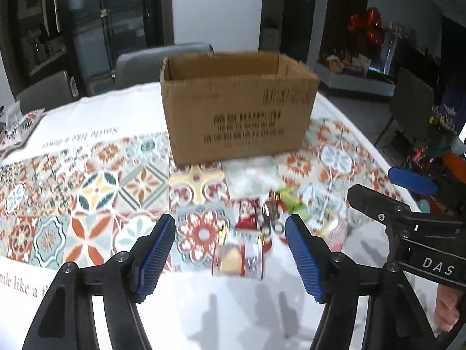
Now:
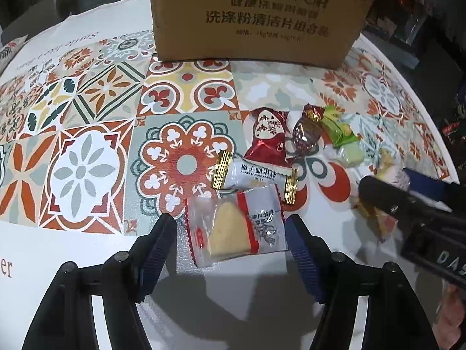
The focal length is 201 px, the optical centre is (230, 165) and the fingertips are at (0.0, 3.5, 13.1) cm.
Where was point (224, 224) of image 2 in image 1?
[230, 257]
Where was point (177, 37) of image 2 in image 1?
[187, 152]
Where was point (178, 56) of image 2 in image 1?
[188, 162]
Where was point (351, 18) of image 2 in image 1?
[299, 116]
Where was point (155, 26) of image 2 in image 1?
[172, 145]
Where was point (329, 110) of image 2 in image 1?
[287, 189]
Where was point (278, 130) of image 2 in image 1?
[251, 211]
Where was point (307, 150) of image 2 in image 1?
[271, 219]
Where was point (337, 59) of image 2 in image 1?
[297, 143]
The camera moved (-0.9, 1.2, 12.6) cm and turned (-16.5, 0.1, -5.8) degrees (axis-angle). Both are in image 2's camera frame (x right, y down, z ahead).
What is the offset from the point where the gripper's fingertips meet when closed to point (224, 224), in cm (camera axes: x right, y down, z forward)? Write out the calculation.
Match in image 1: (230, 257)
Lens distortion: too large to triangulate
Estimated depth ≈ 11.6 cm
Right of the camera = (x − centre x) × depth / focal length = (224 − 230) × 11.6 / 201 = -0.3 cm
Down from the camera = (y − centre y) × depth / focal length = (224 − 165) × 11.6 / 201 = 3.4 cm
From the fingertips = (right, down, depth) − fingertips = (-0.3, 3.4, 11.6) − (0.0, 3.5, 13.1) = (-0.3, -0.1, -1.5) cm
Between the fingers? yes
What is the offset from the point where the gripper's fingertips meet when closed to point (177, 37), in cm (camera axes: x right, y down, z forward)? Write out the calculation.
Match in image 1: (187, 152)
Lens distortion: too large to triangulate
Estimated depth ≈ 16.5 cm
Right of the camera ≈ -5.2 cm
Down from the camera ≈ -12.8 cm
From the fingertips = (right, down, depth) − fingertips = (-5.2, -12.8, 16.5) − (0.0, 3.5, 13.1) = (-5.2, -16.3, 3.4) cm
Between the fingers? no
